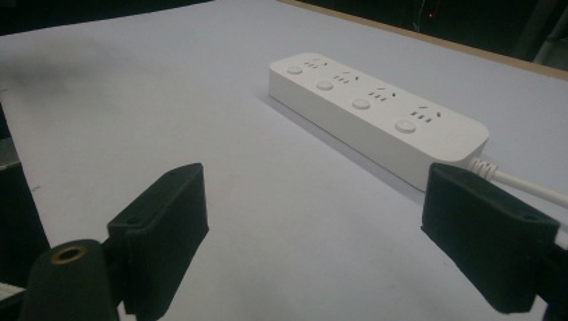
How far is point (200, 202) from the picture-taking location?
0.09 metres

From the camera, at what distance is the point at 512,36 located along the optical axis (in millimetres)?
1475

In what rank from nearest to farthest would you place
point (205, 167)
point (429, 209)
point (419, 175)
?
point (429, 209) < point (419, 175) < point (205, 167)

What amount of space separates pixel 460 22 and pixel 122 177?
6.358 ft

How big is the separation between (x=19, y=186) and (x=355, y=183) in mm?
253

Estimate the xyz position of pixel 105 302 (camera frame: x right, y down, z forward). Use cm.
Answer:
(-2.9, 2.3, 4.8)

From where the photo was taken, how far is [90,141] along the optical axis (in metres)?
0.25

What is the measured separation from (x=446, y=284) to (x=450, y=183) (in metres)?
0.10

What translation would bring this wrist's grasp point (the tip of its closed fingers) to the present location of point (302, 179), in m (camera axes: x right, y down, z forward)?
(0.005, 0.005, 0.103)

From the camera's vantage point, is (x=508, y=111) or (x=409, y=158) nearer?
(x=409, y=158)

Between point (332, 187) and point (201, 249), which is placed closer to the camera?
point (201, 249)

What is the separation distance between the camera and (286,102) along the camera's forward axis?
0.29m

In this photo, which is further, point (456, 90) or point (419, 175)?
point (456, 90)

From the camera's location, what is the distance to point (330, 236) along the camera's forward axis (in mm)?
179

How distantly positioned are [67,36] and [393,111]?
490 mm

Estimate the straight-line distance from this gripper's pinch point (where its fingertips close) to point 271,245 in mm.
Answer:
76

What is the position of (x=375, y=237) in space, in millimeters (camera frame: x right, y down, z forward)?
(57, 47, 179)

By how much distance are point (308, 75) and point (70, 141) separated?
0.718ft

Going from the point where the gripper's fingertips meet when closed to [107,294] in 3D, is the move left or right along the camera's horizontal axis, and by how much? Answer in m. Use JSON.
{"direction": "left", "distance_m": 0.039}

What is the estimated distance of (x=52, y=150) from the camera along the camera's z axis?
0.24 metres

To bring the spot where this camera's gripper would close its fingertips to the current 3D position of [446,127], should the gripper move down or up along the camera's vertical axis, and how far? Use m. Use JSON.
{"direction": "up", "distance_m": 0.033}

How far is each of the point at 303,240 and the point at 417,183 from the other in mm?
93

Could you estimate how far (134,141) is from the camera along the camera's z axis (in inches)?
9.77

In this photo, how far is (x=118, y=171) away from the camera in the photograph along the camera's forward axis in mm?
220

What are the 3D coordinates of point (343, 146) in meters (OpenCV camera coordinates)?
(0.051, -0.013, 0.244)

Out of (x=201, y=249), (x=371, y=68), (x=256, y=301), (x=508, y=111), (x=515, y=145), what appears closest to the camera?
(x=256, y=301)

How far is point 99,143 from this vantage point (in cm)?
24.5
